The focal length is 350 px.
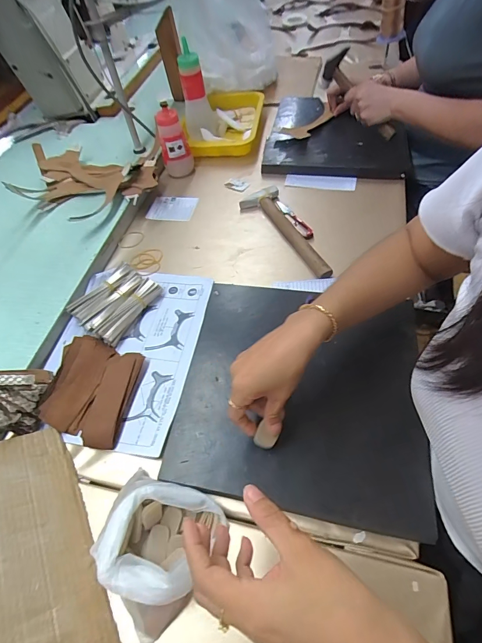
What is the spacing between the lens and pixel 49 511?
15.83 inches

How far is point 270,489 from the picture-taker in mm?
393

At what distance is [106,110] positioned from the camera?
933 millimetres

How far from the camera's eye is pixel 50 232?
2.198ft

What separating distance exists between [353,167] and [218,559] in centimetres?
72.1

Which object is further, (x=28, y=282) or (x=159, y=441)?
(x=28, y=282)

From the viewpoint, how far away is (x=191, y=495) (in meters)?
0.39

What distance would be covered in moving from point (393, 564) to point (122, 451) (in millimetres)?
333

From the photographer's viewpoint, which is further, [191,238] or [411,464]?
[191,238]

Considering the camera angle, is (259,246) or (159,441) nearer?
(159,441)

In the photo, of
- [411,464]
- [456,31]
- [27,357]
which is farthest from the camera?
[456,31]

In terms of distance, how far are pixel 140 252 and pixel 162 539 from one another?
471 millimetres

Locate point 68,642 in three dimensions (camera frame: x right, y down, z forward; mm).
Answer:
(-162, 302, 330)

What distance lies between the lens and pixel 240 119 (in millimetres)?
891

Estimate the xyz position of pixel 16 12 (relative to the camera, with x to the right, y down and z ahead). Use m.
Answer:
(-0.477, -0.656, 0.746)

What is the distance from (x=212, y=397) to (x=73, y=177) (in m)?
0.58

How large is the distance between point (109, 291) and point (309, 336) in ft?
1.21

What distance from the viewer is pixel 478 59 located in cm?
55.0

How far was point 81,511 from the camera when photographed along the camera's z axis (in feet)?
1.35

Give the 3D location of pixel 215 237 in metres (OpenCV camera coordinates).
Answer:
(-0.048, -0.158, 0.662)

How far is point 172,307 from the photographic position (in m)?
0.58

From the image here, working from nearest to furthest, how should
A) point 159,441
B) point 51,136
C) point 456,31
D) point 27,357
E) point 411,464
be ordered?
point 411,464, point 159,441, point 27,357, point 456,31, point 51,136

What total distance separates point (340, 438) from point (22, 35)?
104.0cm
